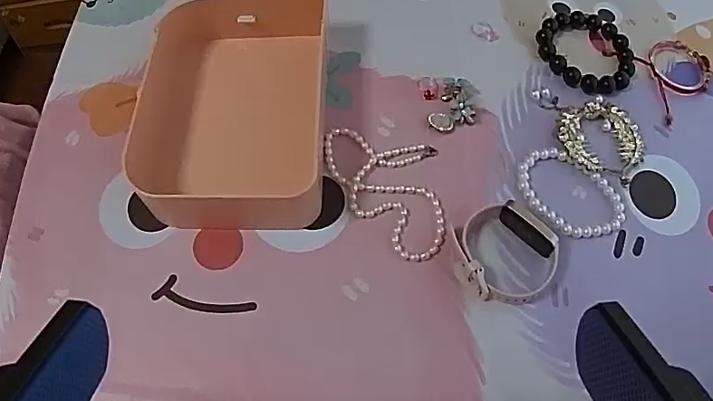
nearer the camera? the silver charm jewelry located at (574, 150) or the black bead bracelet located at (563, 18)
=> the silver charm jewelry
